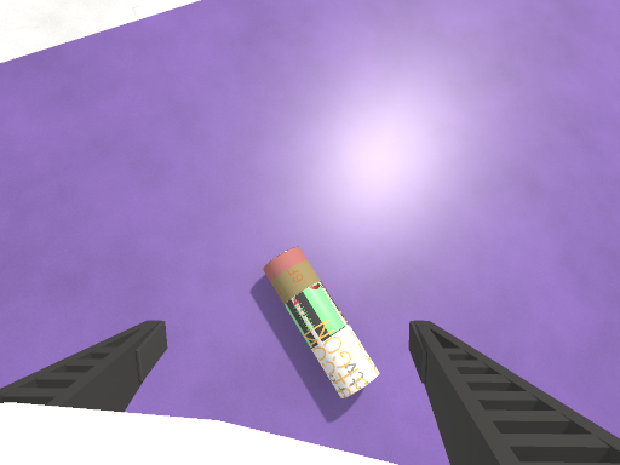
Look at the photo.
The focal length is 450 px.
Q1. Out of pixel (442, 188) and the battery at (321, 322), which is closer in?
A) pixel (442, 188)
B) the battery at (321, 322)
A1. B

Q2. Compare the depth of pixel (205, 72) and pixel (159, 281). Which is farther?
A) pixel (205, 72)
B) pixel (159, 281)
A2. A

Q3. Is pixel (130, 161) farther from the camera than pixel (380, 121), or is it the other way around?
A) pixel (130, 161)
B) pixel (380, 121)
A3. B

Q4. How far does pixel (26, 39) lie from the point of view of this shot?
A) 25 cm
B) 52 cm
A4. A

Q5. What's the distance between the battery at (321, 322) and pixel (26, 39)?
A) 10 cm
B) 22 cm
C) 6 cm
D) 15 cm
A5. B

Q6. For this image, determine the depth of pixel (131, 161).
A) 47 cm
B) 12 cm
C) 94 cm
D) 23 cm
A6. D

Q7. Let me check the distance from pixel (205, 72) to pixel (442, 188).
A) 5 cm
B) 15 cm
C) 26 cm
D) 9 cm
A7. B

